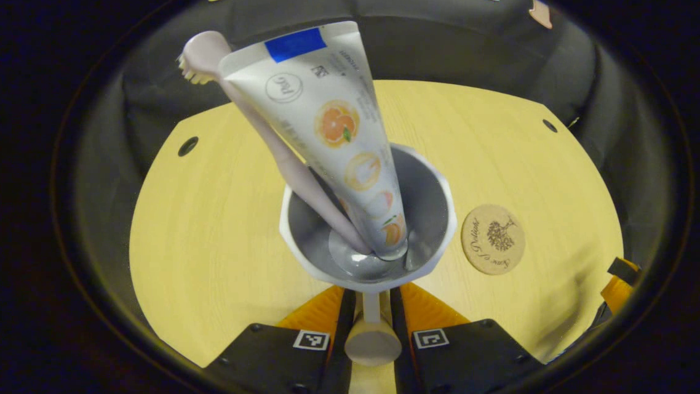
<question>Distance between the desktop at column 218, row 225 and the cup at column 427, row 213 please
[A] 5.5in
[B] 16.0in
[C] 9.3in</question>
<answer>[C]</answer>
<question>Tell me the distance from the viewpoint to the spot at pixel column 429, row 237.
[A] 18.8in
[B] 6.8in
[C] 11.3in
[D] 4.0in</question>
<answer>[D]</answer>
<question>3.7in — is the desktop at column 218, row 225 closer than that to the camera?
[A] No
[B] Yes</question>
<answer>[A]</answer>
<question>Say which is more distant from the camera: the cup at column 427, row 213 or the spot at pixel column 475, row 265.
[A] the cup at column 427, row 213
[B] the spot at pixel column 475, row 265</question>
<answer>[B]</answer>
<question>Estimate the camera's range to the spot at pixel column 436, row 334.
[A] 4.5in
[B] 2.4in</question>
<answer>[B]</answer>
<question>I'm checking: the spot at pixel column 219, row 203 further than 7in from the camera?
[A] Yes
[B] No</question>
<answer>[A]</answer>
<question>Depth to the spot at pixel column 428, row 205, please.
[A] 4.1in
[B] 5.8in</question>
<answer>[A]</answer>
